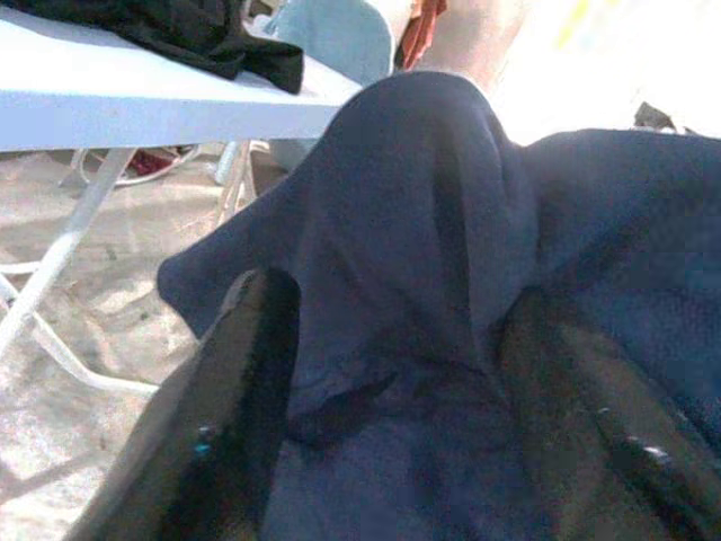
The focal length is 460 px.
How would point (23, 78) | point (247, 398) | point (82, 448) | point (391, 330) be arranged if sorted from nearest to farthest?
1. point (247, 398)
2. point (391, 330)
3. point (23, 78)
4. point (82, 448)

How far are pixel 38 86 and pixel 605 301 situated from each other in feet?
1.084

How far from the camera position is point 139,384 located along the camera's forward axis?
87.4cm

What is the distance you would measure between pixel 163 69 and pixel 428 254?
37.8 cm

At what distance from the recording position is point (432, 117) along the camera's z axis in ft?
0.297

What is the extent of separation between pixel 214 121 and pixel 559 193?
14.18 inches

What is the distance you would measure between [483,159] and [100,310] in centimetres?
112.9

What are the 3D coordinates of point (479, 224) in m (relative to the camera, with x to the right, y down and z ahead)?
(0.022, -0.009, 0.090)

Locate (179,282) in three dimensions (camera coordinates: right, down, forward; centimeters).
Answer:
(-5.3, 0.4, 13.2)

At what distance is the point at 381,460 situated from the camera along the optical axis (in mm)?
121

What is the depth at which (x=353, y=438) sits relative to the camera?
4.91 inches

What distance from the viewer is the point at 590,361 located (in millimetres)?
67

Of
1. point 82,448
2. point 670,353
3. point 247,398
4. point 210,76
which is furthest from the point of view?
point 82,448

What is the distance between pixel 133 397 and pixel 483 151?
982mm

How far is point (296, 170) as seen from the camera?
11.0cm

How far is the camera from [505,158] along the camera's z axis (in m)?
0.093

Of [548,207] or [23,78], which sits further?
[23,78]

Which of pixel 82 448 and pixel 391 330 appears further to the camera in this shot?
pixel 82 448

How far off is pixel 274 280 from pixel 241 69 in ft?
1.412

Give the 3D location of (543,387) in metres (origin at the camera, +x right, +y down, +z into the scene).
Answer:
(0.029, 0.019, 0.074)

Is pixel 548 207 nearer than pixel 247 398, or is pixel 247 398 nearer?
pixel 247 398

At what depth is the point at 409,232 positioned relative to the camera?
0.098 metres

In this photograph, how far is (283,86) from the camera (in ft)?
1.589
